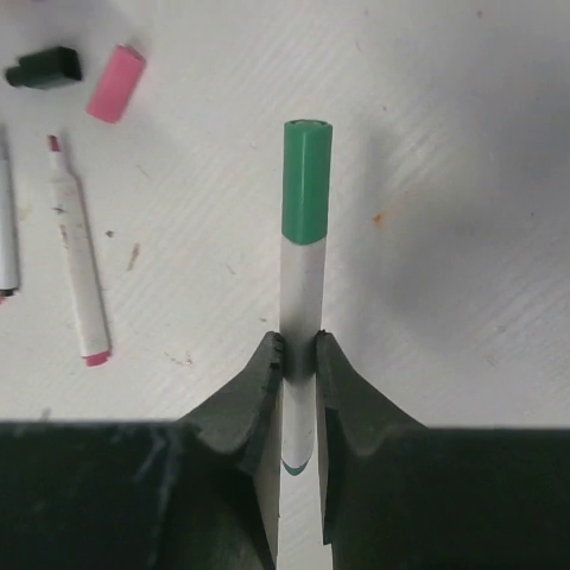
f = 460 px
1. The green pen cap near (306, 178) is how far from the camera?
4.5 inches.
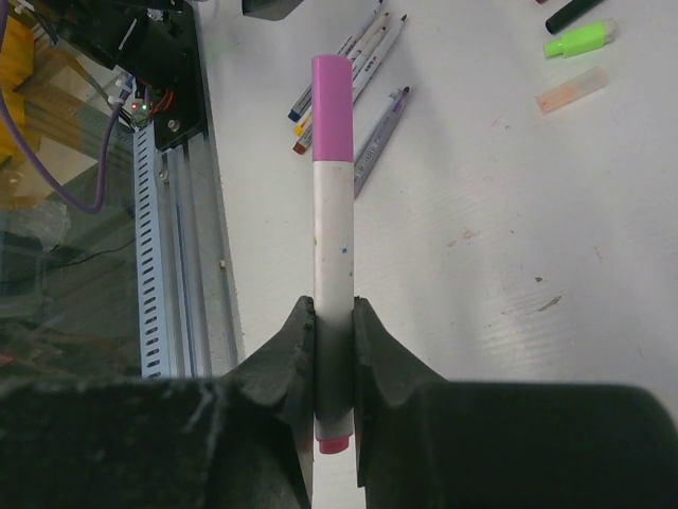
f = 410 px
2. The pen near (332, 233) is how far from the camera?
4.8 inches.
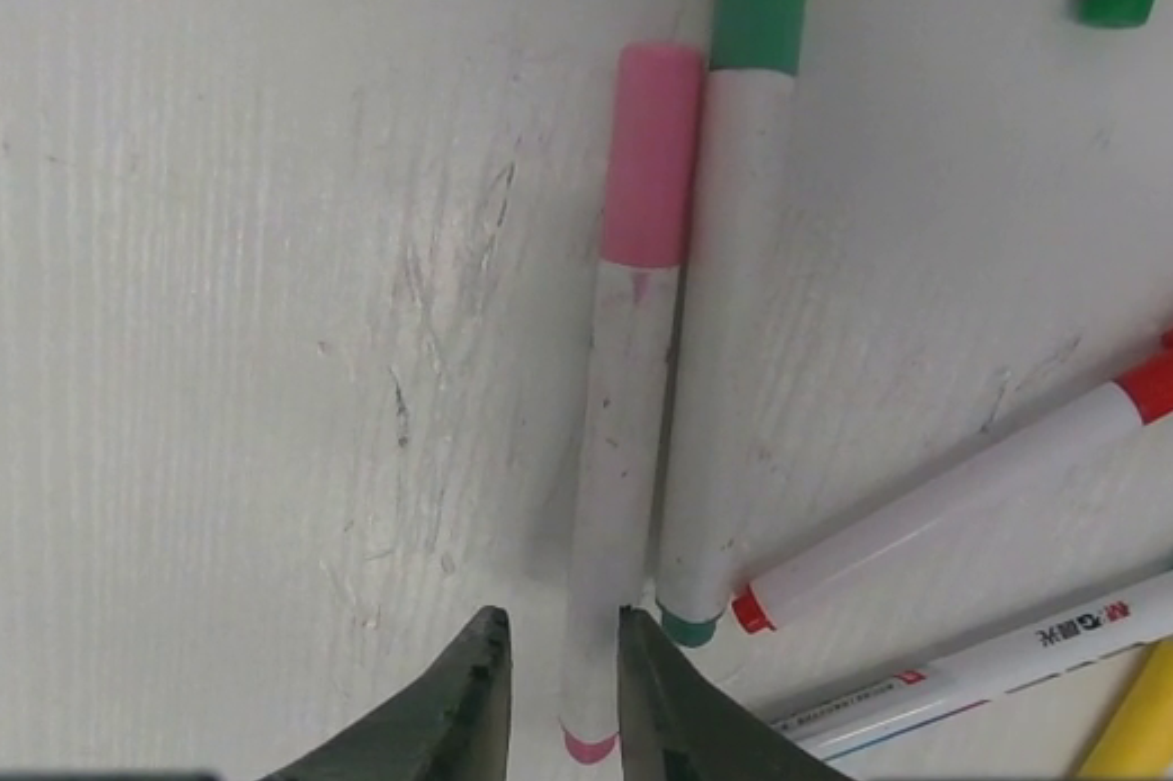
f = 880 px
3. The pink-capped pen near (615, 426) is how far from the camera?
5.5 inches.
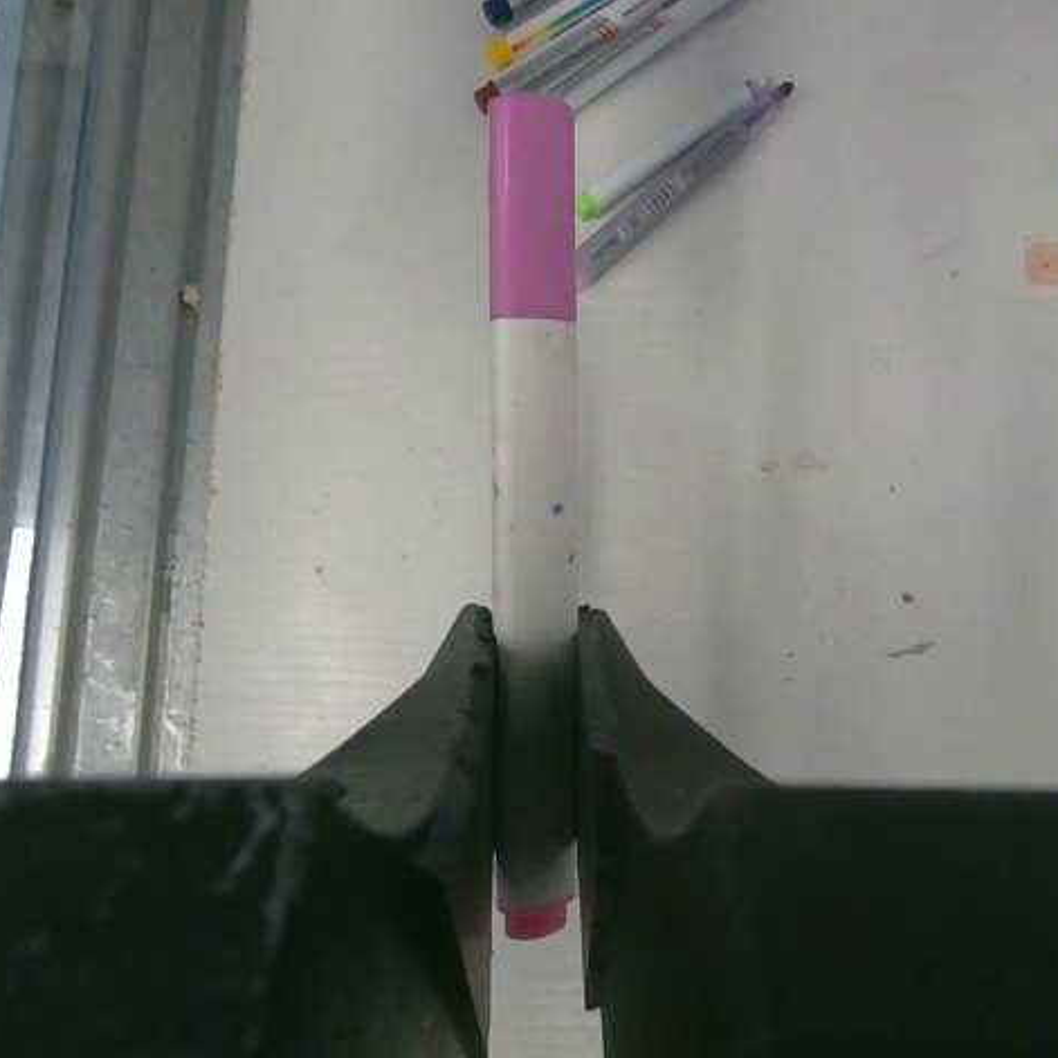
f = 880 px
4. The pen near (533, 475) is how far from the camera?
4.8 inches.
